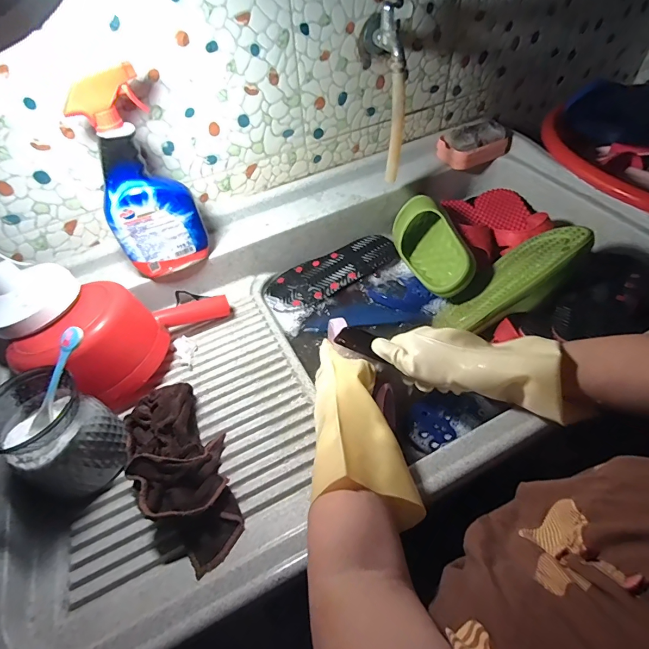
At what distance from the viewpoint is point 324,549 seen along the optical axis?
0.887 feet

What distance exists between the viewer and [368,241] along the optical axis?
28.33 inches

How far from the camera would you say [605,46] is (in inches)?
32.06

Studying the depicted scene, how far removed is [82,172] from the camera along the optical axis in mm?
534

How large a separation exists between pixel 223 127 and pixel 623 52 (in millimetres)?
922

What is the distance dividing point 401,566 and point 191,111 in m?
0.606

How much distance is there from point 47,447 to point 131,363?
13.9cm

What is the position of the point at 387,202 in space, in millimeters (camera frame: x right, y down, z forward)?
(121, -233, 722)

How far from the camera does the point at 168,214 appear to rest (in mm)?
545

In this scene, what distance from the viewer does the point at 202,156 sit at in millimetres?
594

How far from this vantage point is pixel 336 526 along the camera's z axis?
27.6 cm

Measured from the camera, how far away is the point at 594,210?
0.639 meters

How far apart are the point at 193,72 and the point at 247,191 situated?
19.1 centimetres

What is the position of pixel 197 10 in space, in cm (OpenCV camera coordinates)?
(-15.9, -39.1, 47.0)

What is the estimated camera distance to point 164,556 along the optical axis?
37.7 centimetres

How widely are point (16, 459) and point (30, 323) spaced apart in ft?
0.573

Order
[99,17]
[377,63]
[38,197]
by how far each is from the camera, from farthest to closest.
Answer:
[377,63]
[38,197]
[99,17]

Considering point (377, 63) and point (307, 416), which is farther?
point (377, 63)

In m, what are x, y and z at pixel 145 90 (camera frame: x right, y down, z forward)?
(-0.237, -0.310, 0.502)

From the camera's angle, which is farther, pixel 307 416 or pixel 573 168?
pixel 573 168

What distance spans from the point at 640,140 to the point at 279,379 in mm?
763

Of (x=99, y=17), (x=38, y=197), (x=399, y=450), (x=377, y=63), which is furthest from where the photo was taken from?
(x=377, y=63)
